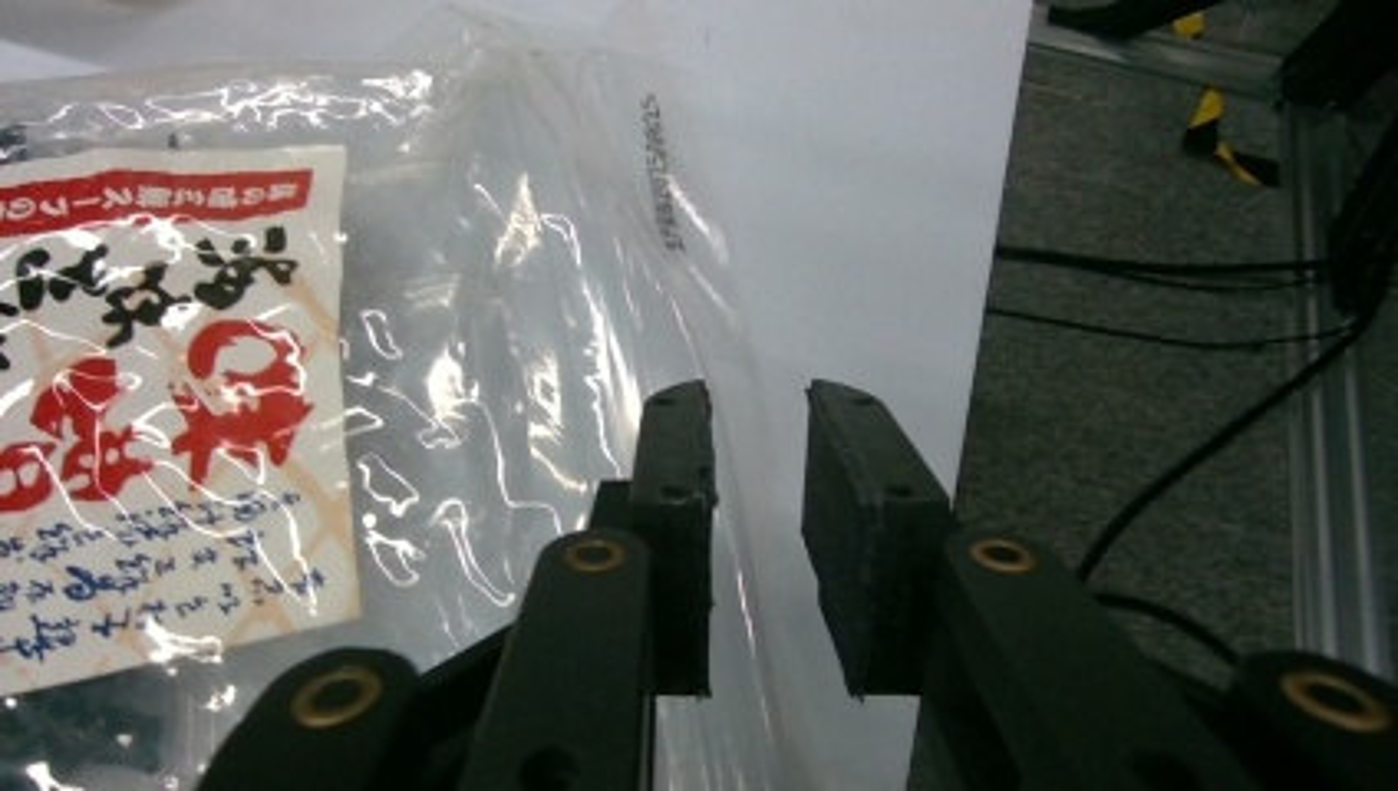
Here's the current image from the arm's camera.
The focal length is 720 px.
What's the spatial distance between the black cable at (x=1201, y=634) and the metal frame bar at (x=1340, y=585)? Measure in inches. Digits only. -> 7.1
